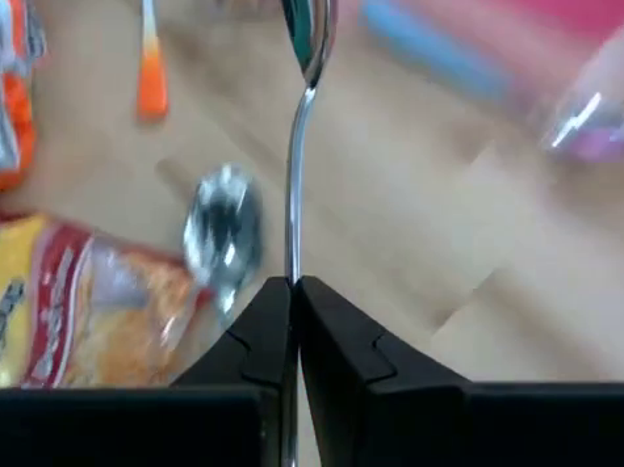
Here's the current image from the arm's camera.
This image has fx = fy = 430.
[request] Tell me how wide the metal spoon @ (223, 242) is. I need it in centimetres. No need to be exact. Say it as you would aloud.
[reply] four centimetres
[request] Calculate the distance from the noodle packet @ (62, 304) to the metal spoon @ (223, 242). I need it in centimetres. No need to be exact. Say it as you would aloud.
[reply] seven centimetres
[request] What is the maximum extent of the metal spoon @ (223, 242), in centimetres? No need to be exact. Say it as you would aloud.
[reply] seven centimetres
